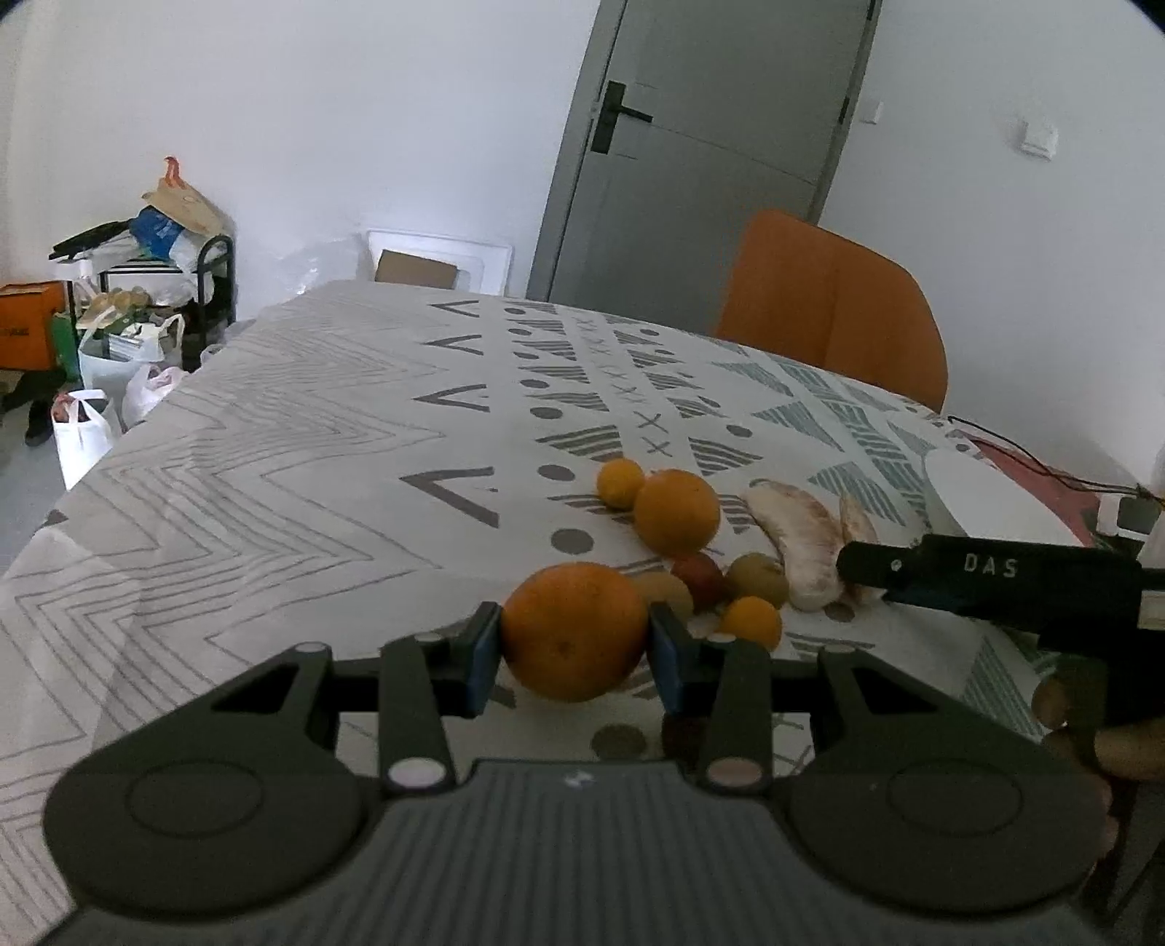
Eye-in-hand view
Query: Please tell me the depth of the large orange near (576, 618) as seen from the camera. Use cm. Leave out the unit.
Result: 12.4
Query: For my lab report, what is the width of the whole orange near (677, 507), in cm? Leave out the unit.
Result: 3.8
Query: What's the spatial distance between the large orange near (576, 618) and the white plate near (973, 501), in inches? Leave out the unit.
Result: 15.1
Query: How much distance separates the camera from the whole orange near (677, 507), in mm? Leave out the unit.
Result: 225
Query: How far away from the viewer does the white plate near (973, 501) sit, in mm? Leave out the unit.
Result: 345
